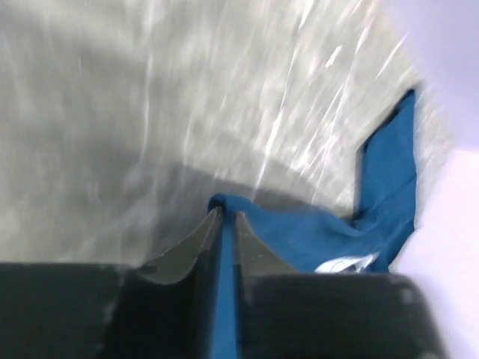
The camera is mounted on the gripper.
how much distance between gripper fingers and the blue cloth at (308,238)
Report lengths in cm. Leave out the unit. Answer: 24.4
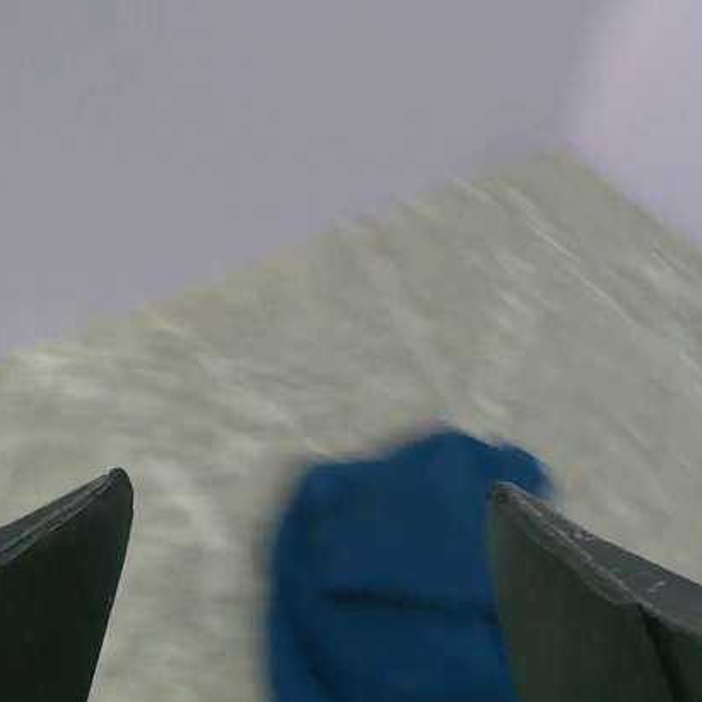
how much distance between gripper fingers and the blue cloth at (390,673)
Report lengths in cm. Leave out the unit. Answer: 30.6
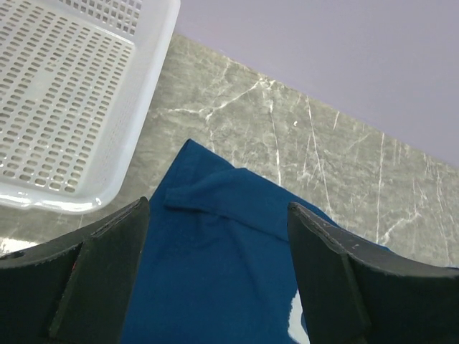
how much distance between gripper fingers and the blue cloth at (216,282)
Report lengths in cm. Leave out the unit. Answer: 25.7
